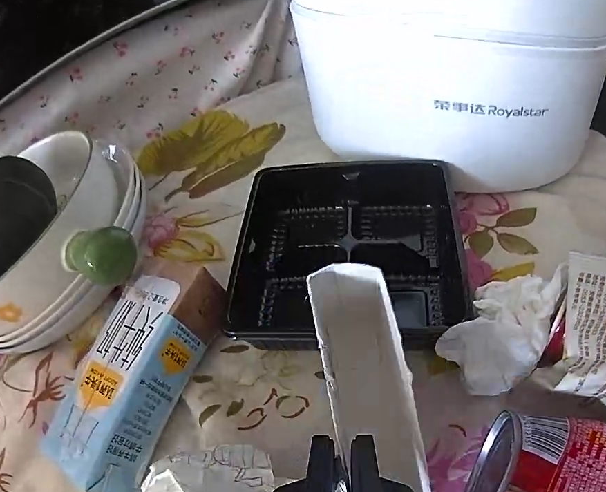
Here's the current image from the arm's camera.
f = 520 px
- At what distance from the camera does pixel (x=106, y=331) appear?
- ~19.7 centimetres
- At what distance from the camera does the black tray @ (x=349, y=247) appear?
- ~24.7 centimetres
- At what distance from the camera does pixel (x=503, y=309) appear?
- ~16.5 centimetres
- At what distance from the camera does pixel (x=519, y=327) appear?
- ~15.3 centimetres
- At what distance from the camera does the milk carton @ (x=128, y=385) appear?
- ~17.3 centimetres
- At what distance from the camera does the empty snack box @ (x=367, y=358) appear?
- ~12.3 centimetres
